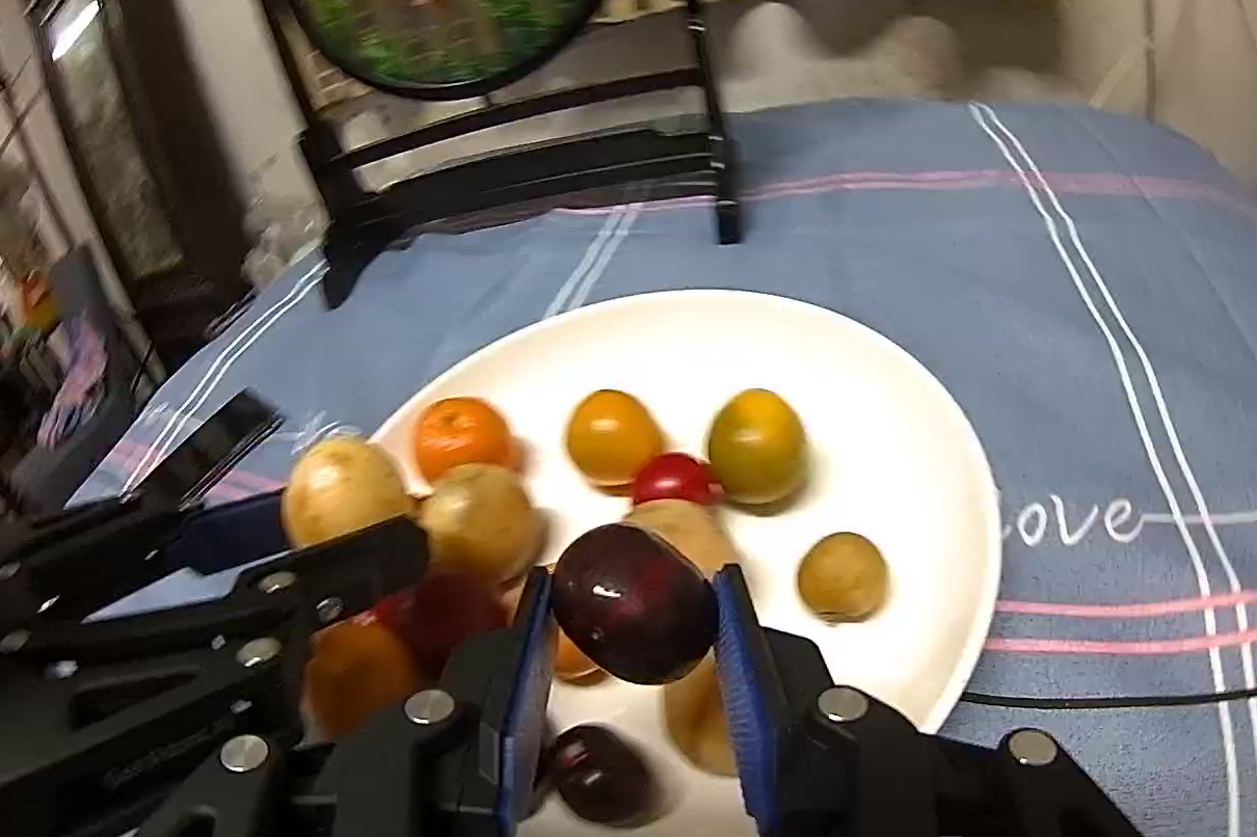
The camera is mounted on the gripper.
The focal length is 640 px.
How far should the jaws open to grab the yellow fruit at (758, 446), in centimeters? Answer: 3.5 centimeters
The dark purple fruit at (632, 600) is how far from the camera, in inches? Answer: 3.9 inches
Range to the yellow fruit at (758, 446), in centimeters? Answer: 21.4 centimeters
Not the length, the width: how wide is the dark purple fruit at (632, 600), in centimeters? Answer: 3.0 centimeters
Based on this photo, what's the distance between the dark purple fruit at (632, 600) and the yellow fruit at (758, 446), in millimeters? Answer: 125 millimeters
